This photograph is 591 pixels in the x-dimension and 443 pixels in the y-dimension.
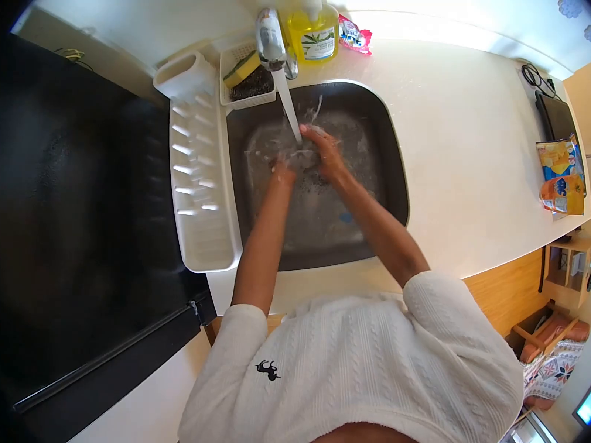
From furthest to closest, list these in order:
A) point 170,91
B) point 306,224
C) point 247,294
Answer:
point 306,224 → point 170,91 → point 247,294

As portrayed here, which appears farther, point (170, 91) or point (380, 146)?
point (380, 146)

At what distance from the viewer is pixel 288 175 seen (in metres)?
0.46

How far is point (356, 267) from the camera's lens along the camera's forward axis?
0.42 m

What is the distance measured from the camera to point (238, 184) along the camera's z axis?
62.4 centimetres

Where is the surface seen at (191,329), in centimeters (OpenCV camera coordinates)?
(-23.2, 24.0, 42.5)

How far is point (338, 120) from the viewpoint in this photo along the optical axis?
60.2 cm

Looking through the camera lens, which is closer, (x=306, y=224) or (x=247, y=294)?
(x=247, y=294)

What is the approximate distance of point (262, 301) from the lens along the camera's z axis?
0.33m

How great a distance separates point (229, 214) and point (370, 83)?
0.40 m

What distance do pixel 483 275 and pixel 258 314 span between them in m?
1.33

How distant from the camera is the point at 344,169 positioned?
410mm

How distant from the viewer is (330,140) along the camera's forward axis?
1.399 feet

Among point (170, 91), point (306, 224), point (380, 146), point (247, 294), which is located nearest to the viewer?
point (247, 294)

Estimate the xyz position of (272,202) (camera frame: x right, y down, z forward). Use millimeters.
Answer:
(-42, -34, 419)

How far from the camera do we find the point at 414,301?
0.25 metres

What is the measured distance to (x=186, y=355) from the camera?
0.35 m

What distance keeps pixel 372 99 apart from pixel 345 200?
29.7cm

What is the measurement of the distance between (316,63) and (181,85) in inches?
11.91

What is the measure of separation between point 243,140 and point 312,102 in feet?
0.76

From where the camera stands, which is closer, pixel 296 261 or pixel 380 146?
pixel 380 146

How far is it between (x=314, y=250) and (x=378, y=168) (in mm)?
297

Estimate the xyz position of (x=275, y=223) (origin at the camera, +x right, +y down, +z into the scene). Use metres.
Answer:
(-0.036, 0.004, 0.406)
